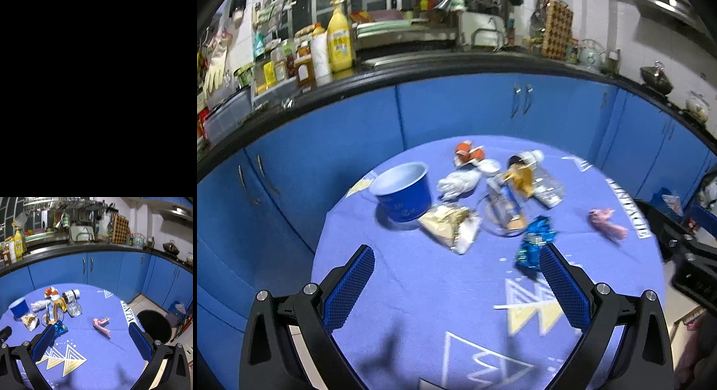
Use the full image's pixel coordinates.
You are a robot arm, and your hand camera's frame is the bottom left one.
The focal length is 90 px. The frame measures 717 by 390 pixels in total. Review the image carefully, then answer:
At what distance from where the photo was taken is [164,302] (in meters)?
1.119

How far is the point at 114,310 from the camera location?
0.335m

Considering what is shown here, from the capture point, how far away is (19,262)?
33.8cm

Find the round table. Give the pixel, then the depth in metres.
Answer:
(106, 353), 0.201 metres

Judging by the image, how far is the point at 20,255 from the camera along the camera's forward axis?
0.525 metres

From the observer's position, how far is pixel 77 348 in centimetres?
20.7

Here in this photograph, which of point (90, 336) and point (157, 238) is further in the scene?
point (157, 238)

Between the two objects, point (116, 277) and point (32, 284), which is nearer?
point (32, 284)

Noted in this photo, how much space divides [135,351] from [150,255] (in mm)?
1319

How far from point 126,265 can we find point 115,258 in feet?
0.589

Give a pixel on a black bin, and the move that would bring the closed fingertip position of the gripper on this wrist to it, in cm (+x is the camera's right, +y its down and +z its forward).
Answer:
[154, 327], offset (36.2, 16.0, 31.9)

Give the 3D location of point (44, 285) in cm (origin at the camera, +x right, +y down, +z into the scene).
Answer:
(-31.6, -5.0, 48.9)

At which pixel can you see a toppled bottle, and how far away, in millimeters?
(72, 294), 348 millimeters

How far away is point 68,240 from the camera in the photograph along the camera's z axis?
805 millimetres

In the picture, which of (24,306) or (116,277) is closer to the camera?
(24,306)

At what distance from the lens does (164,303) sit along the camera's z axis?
1.131 m

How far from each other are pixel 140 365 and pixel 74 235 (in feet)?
3.659

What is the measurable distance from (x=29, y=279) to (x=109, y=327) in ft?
1.579

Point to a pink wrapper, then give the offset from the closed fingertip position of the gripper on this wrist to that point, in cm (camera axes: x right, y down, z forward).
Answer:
[97, 324], offset (0.8, 4.6, 12.7)

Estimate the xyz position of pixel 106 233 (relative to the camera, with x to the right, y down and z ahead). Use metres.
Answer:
(0.148, -0.843, 1.080)

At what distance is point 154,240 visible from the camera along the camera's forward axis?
130.8 centimetres
